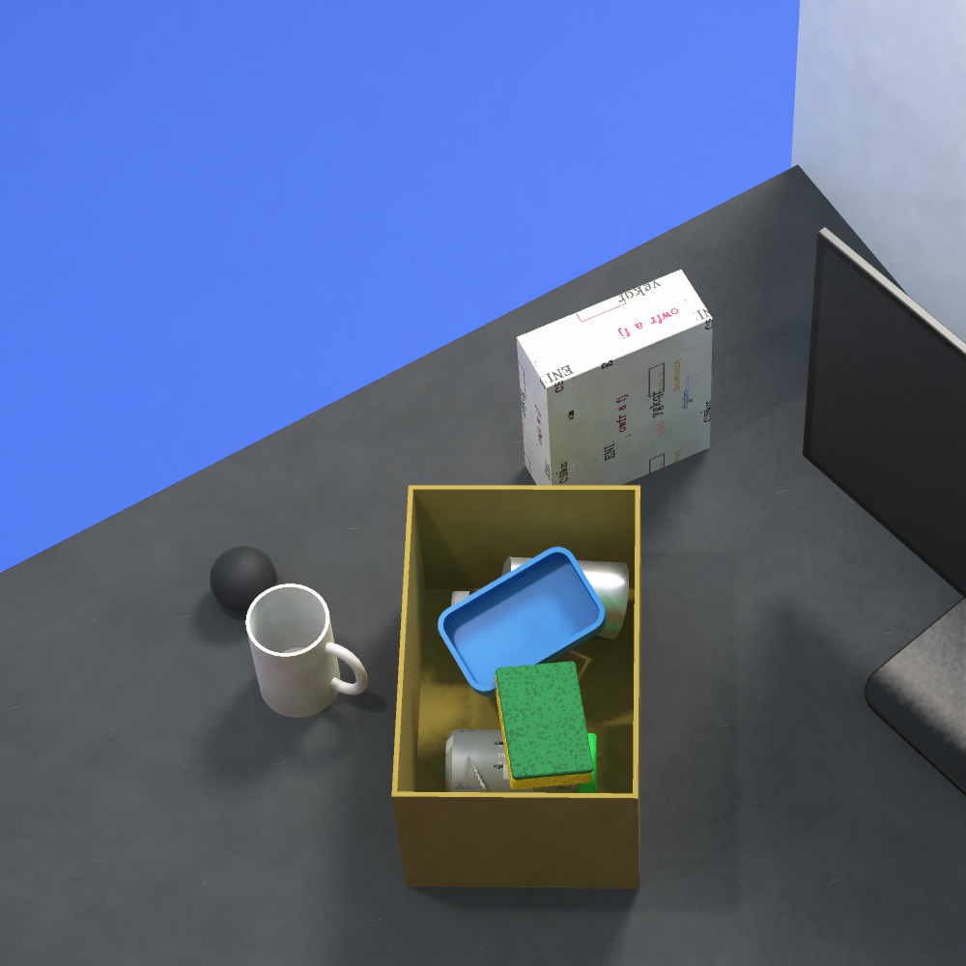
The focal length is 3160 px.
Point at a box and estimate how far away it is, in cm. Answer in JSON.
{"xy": [617, 386], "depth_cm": 278.2}
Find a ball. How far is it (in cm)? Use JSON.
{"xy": [241, 577], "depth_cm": 281.9}
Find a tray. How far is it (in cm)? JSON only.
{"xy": [523, 618], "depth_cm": 271.2}
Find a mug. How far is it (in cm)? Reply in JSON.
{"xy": [298, 652], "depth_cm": 271.3}
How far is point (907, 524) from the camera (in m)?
2.690
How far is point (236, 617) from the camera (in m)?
2.863
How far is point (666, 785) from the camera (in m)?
2.751
